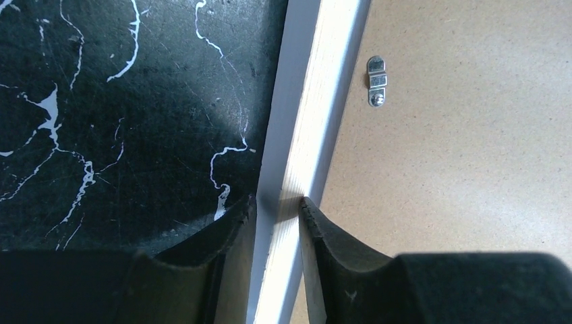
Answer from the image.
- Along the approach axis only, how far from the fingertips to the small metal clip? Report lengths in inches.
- ~1.9 inches
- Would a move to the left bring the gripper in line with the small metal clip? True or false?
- False
